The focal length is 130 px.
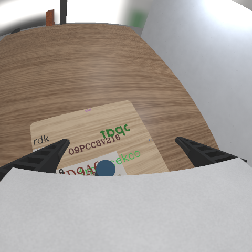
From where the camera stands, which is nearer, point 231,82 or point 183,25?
point 231,82

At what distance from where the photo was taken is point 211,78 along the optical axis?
1.495 feet

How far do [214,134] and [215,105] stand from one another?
12.8 centimetres

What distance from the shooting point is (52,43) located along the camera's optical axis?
441mm

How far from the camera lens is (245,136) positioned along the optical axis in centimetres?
34.4

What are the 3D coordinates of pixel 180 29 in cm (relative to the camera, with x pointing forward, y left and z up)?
(52.7, -30.8, 52.8)

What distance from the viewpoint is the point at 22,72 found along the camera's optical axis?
1.033ft

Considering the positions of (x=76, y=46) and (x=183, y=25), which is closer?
(x=76, y=46)

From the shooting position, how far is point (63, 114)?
0.280m

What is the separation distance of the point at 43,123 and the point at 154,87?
35.3cm

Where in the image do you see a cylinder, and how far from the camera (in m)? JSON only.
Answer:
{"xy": [105, 168], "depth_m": 0.192}

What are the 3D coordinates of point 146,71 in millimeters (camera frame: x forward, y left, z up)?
(462, -80, 210)

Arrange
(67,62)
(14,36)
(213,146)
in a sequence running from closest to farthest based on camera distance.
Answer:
(213,146) < (67,62) < (14,36)

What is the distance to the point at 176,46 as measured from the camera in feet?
1.954

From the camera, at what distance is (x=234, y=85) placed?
0.361 metres

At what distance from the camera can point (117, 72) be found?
0.412m

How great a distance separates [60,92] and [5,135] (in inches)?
7.39

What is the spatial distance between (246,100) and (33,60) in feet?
2.673
